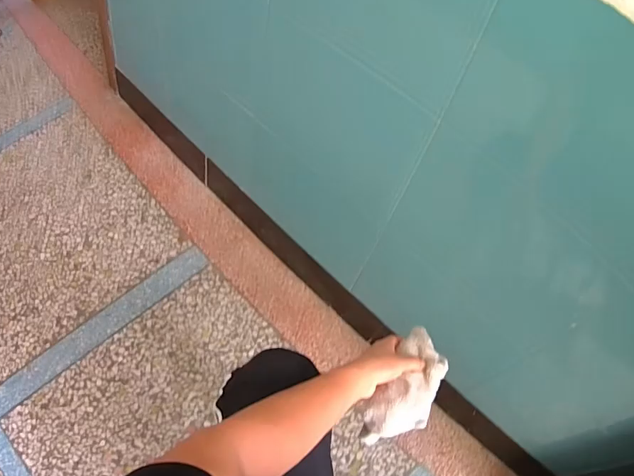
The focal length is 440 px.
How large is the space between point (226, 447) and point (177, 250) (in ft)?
2.55

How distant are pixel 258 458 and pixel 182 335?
0.64 m

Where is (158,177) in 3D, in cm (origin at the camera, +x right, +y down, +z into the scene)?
(-44.0, -16.4, 115.0)

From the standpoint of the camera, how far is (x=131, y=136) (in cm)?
121.0

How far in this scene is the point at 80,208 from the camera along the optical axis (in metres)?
1.06

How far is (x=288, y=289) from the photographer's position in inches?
41.33

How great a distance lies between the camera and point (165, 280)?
1010mm

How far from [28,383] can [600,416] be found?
1.31m

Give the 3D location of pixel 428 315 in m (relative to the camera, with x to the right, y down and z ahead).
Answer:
(0.239, 0.167, 0.907)

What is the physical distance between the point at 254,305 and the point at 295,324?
10.6cm

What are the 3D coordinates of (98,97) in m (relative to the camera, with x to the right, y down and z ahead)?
(-0.725, -0.457, 1.266)

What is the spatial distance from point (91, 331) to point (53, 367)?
0.434 feet

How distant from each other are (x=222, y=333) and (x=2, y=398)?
0.57 meters

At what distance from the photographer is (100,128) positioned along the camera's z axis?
3.940ft

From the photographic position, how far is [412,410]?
21.23 inches

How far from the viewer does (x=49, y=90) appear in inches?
49.51

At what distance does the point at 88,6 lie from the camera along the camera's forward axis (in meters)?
1.55

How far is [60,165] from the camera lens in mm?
1118
